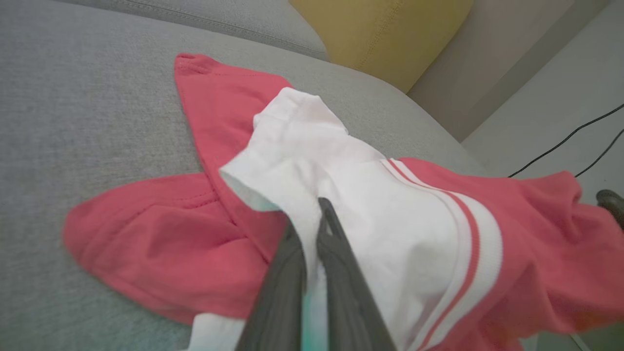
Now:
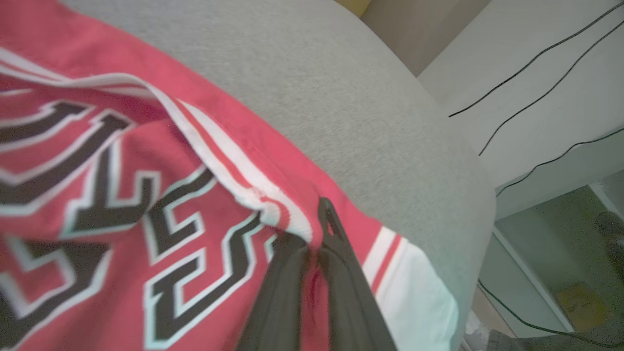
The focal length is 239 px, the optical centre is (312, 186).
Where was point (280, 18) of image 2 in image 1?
[361, 99]
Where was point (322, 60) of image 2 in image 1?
[393, 130]
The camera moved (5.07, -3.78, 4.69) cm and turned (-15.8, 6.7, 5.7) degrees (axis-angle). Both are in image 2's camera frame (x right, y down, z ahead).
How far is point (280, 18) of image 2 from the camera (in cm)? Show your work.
Match in image 1: (361, 99)
Lens distortion: small
Corrected for the turn = (361, 99) rotated by (15.8, -6.7, -5.7) degrees = (324, 12)
Shift in x = 324 - 280 = 44 px
Pixels from centre = 324 - 312 = 12 px
Depth = (focal length · move right - pixels from centre · move ahead) / shift = (239 · 5.07 - 12 · 4.69) / 44 = (1211.73 - 56.28) / 44 = 1155.45 / 44 = 26.3 cm
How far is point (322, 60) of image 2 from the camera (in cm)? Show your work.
Match in image 1: (393, 130)
Lens distortion: small
Corrected for the turn = (393, 130) rotated by (15.8, -6.7, -5.7) degrees = (360, 49)
Shift in x = 360 - 322 = 38 px
Pixels from centre = 360 - 312 = 48 px
Depth = (focal length · move right - pixels from centre · move ahead) / shift = (239 · 5.07 - 48 · 4.69) / 38 = (1211.73 - 225.12) / 38 = 986.61 / 38 = 26.0 cm
